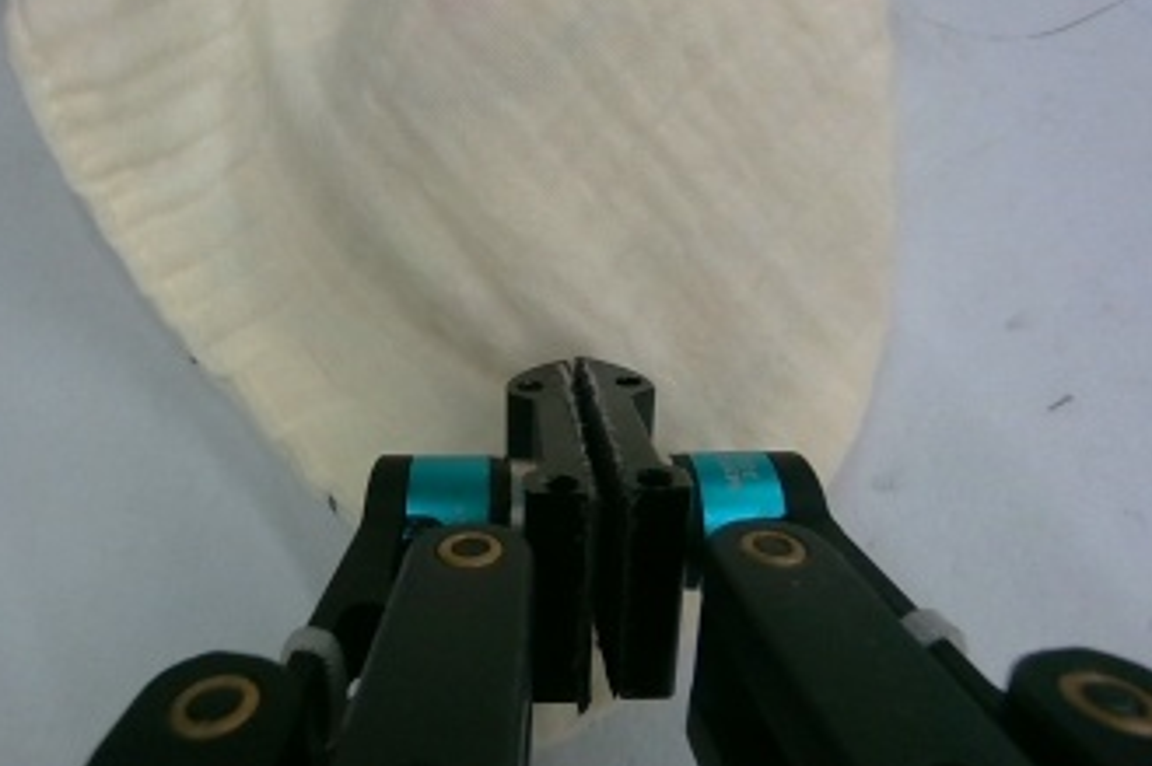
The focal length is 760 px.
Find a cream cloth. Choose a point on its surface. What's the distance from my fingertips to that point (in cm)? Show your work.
Where the fingertips would meet: pixel (553, 442), depth ≈ 11.2 cm
Cream cloth: pixel (435, 183), depth ≈ 11.9 cm
Ahead = object depth - fingertip depth = 11.9 - 11.2 = 0.7 cm
Right of the fingertips ≈ -1.8 cm
Down from the fingertips ≈ -4.0 cm
Distance = √(ahead² + right² + down²) = √(0.7² + (-1.8)² + (-4.0)²) = 4.4 cm
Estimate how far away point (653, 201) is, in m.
0.117
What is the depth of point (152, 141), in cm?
13.6
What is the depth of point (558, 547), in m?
0.073
